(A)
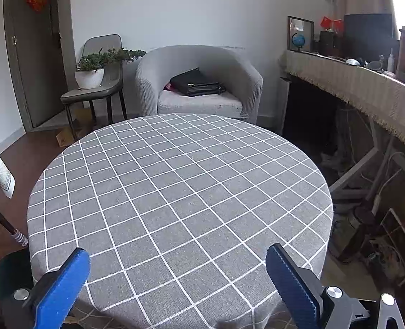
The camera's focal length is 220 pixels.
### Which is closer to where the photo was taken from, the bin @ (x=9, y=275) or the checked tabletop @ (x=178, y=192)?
The checked tabletop

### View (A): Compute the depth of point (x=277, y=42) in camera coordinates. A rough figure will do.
150 centimeters

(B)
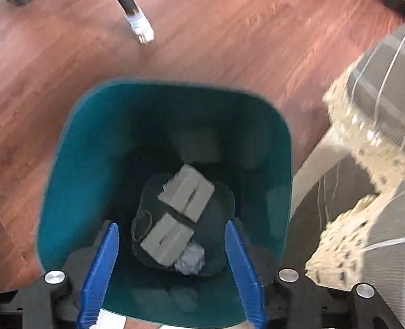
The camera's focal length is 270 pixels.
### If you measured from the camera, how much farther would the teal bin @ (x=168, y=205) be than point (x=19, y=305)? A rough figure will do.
41 centimeters

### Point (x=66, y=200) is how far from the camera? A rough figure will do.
26 centimeters

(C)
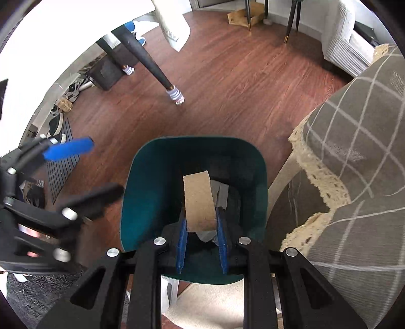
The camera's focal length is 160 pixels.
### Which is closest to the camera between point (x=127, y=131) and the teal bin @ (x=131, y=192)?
The teal bin @ (x=131, y=192)

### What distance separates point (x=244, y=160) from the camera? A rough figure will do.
27 centimeters

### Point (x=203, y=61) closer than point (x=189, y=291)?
No

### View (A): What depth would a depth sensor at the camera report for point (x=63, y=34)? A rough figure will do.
208 centimeters

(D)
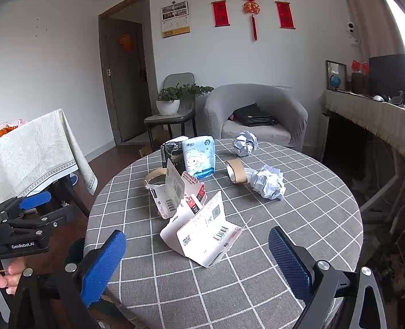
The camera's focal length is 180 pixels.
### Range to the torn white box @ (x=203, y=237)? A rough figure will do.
19 centimeters

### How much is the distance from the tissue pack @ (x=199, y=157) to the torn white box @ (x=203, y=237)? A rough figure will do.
16 centimeters

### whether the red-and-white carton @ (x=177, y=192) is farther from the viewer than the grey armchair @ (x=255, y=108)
No

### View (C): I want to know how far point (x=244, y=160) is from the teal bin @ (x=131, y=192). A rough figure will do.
21 centimeters

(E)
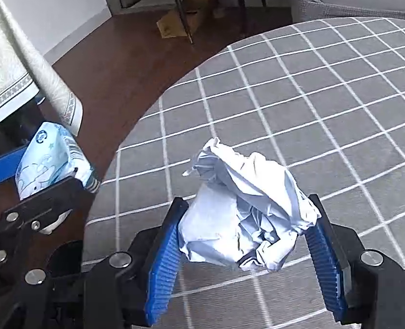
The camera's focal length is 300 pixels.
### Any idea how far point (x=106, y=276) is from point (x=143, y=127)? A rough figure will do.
19 centimeters

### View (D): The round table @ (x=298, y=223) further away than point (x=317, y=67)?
No

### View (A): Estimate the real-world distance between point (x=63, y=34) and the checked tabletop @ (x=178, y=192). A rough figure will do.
304 centimeters

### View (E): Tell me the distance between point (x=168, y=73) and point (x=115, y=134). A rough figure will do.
39 centimeters

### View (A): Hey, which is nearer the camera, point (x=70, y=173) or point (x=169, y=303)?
Point (x=169, y=303)

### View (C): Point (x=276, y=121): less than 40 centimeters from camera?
No

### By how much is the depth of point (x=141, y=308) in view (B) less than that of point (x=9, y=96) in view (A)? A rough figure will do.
134 centimeters

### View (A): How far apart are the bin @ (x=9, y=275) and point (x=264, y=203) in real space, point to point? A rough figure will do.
67 centimeters

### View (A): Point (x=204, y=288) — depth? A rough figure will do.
17 centimeters

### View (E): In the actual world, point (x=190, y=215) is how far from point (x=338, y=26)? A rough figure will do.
30 centimeters

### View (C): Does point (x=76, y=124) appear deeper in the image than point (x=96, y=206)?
Yes

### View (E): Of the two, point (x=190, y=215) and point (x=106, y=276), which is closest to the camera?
Point (x=106, y=276)

